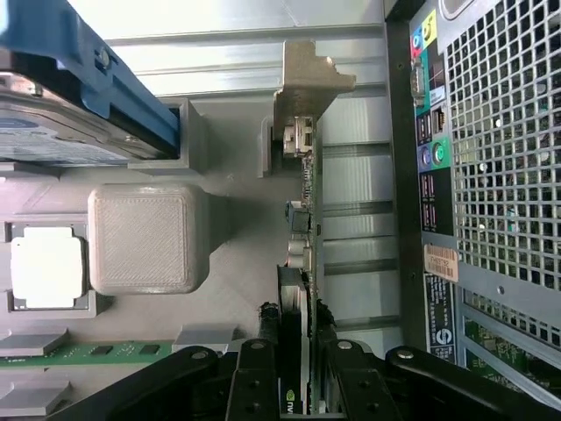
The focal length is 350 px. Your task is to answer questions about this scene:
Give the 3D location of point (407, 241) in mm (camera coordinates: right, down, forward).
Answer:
(82, 17, 221)

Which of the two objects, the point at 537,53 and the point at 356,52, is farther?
the point at 356,52

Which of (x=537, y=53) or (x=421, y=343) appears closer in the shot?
(x=537, y=53)

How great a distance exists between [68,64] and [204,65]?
159 mm

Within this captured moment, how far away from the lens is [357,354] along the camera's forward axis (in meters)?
0.10

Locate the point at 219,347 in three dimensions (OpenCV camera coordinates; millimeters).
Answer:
(-36, 80, 206)

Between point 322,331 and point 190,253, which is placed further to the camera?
point 322,331

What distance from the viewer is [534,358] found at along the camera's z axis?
0.15 m

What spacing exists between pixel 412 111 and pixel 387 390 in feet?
0.60

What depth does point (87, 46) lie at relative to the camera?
0.10 meters

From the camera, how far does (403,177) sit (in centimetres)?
21.8

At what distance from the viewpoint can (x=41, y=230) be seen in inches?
8.37

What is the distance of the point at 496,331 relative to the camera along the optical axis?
174 millimetres

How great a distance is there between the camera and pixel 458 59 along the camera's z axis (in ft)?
0.56

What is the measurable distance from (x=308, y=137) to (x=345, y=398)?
0.316 feet

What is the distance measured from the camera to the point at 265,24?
232mm

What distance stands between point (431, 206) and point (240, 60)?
15.6 cm

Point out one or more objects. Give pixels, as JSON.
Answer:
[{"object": "silver end bracket", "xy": [308, 83]}]
